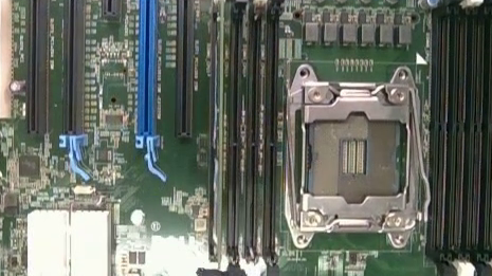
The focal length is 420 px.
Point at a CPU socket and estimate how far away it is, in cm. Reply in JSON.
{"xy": [357, 179], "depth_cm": 23.4}
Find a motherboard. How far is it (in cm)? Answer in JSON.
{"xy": [251, 78], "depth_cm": 23.4}
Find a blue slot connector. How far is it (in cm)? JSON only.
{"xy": [147, 140], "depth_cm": 22.1}
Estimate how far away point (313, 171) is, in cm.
23.4
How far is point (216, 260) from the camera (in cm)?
23.5
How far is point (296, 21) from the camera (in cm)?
23.5
